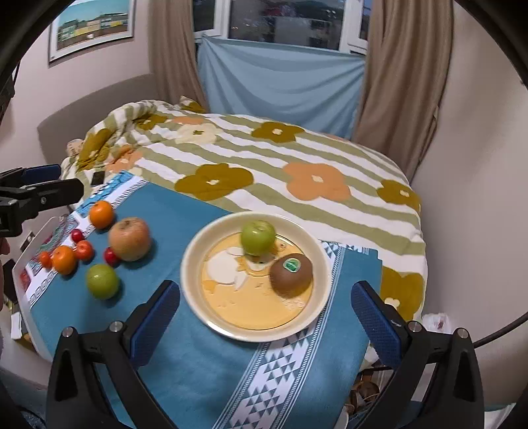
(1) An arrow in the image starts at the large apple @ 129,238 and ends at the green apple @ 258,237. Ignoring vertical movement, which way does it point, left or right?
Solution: Right
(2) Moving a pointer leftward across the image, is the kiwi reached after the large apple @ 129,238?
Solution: No
